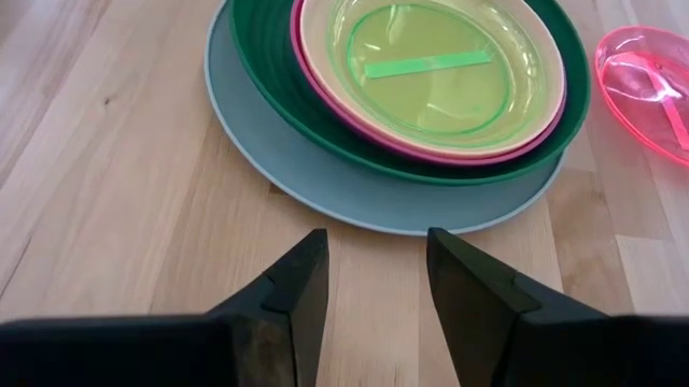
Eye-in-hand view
the neon green plate located at (441, 66) ↔ the point at (616, 51) distance:
19.1 centimeters
nearer to lens (the neon green plate located at (441, 66) / the point at (549, 138)):
The point at (549, 138)
distance from the point at (342, 248) to the point at (549, 138):
13.9 centimeters
